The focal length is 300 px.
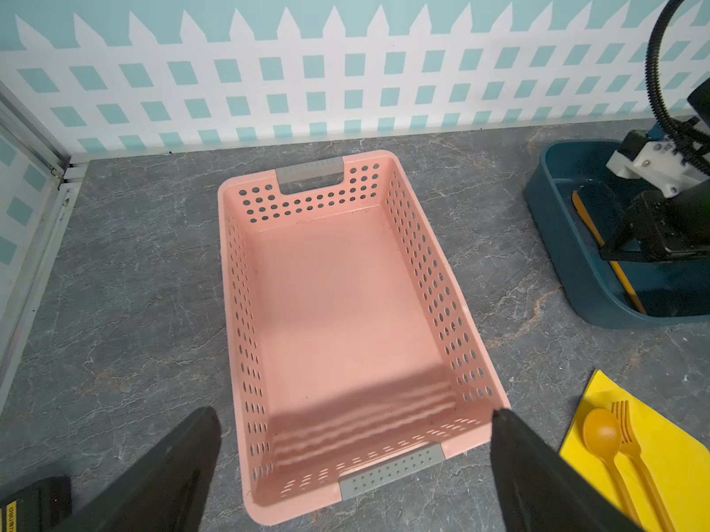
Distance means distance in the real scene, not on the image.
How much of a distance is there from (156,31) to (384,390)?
0.485 m

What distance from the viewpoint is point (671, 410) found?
32.9 centimetres

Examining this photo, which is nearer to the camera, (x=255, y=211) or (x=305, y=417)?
(x=305, y=417)

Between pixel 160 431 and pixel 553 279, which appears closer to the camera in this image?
pixel 160 431

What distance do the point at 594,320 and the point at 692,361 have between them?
12.4 cm

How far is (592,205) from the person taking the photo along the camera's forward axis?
443 mm

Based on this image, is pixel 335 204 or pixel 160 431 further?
pixel 335 204

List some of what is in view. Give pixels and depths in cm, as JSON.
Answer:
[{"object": "pink basket", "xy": [230, 276], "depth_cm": 28.6}]

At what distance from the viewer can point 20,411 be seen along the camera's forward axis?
298 mm

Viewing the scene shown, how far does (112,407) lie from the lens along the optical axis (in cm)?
30.3

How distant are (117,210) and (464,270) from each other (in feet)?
1.563

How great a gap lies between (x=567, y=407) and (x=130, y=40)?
653 millimetres

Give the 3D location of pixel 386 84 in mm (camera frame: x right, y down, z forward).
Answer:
(49, -269, 464)

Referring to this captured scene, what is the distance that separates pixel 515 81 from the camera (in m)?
0.495

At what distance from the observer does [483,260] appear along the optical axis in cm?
39.8

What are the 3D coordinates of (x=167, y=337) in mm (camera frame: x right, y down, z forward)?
(-211, 75, 336)

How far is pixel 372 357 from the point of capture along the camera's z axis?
33.4 centimetres

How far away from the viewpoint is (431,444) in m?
0.233
